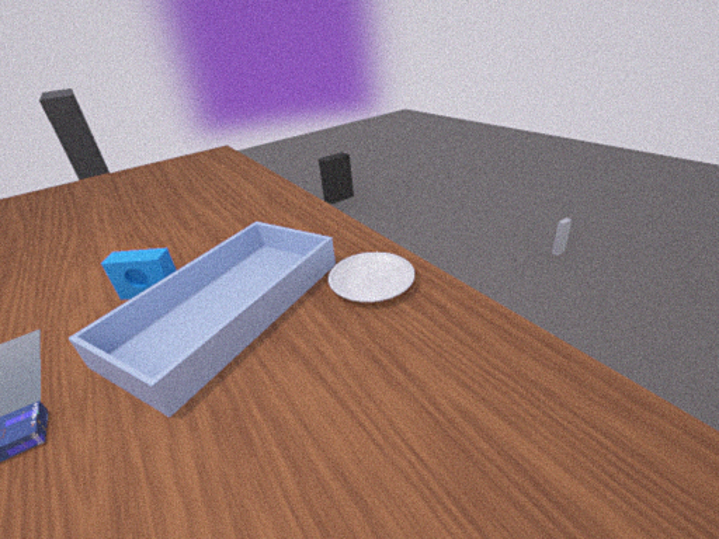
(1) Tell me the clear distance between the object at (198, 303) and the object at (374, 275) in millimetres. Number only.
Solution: 20
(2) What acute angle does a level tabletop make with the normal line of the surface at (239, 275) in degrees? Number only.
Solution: 90
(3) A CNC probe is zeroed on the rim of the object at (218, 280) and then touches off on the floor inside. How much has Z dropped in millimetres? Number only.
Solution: 49
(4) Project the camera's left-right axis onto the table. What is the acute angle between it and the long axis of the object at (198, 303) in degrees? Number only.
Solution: 60
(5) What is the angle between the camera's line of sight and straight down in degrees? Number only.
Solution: 57
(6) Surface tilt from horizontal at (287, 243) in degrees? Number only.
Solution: 89
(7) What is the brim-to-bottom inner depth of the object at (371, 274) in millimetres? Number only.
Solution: 16
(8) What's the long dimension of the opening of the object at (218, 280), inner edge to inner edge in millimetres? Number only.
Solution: 350
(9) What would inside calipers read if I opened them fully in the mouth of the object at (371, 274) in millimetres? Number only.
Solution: 134
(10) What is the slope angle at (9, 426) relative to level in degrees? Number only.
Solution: 0
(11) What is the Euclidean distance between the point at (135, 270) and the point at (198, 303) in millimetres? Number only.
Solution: 133
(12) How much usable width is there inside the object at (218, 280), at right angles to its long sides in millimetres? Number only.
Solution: 167
